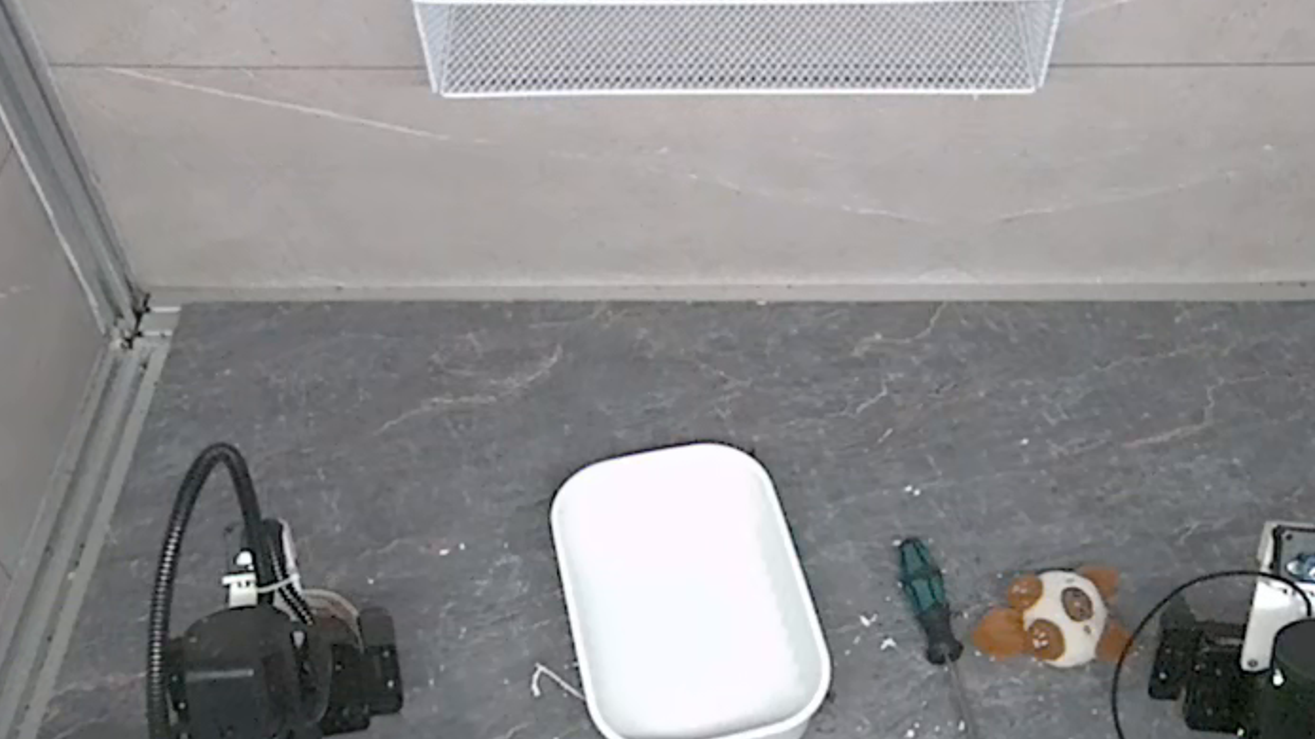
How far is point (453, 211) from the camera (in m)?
1.19
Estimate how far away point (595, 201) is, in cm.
118.0
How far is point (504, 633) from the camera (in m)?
1.01
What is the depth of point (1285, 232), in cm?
122.6
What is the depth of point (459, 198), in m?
1.18
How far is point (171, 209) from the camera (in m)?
1.19
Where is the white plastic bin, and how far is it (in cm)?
(700, 633), 101.3 cm
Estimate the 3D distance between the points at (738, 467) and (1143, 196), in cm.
44.8
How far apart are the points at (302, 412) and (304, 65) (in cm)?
28.1
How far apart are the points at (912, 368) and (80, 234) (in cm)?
71.7
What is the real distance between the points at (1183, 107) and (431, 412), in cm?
66.3
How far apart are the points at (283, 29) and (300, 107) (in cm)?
7.5
